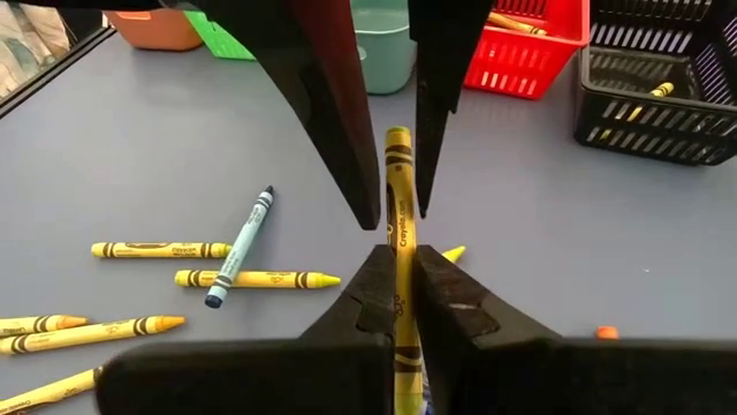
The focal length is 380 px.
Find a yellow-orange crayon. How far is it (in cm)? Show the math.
Pixel: (106, 249)
Endpoints: (91, 250), (229, 250)
Size in pixels = 229 - 91 = 138 px
Real size ≈ 8.5 cm
Distance from the camera = focal length × real size / size in pixels = 380 × 8.5 / 138 = 23.4 cm
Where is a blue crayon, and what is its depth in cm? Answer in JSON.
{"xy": [232, 266], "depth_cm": 20.0}
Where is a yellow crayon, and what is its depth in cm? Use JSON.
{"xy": [27, 344], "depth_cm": 19.0}
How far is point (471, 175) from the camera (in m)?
0.25
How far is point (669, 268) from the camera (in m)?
0.20
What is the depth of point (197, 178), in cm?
26.2
